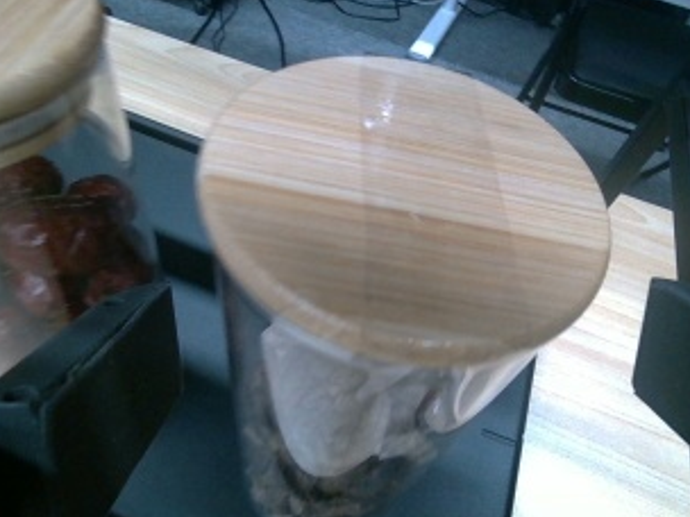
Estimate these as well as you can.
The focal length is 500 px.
[request] The point at (573,506) is how far from the camera?
1. 0.233m
2. 0.135m
3. 0.078m
4. 0.045m
[reply] 1
[request] Depth estimate for the point at (189,78), please.
1. 1.598m
2. 3.170m
3. 0.406m
4. 0.806m
[reply] 3
[request] What is the distance between the camera and the point at (491,75)?
1. 1.178m
2. 0.741m
3. 1.874m
[reply] 3
[request] Estimate depth: the point at (591,481).
1. 2.022m
2. 0.997m
3. 0.242m
4. 0.491m
[reply] 3
[request] the point at (498,64) further than 4.8m from cam
1. Yes
2. No
[reply] 2
[request] Under 2m from the camera, the point at (598,98)?
1. Yes
2. No
[reply] 1
